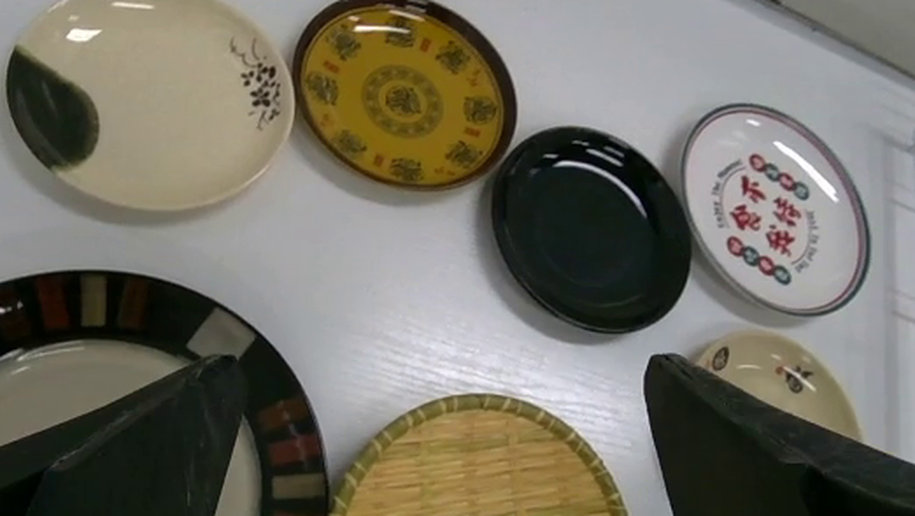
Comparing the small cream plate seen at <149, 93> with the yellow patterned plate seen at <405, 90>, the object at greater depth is the yellow patterned plate.
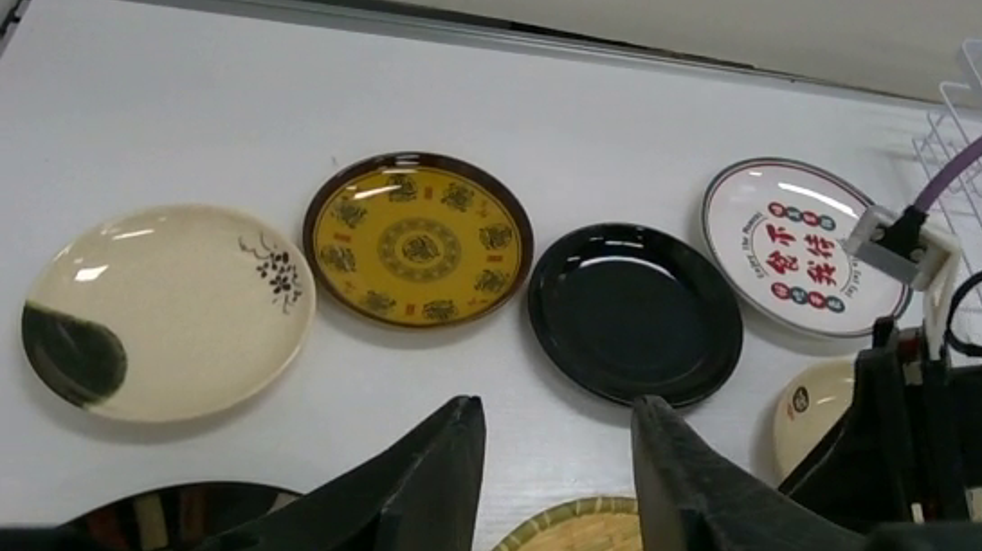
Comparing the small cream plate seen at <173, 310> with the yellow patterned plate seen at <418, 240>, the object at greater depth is the yellow patterned plate.
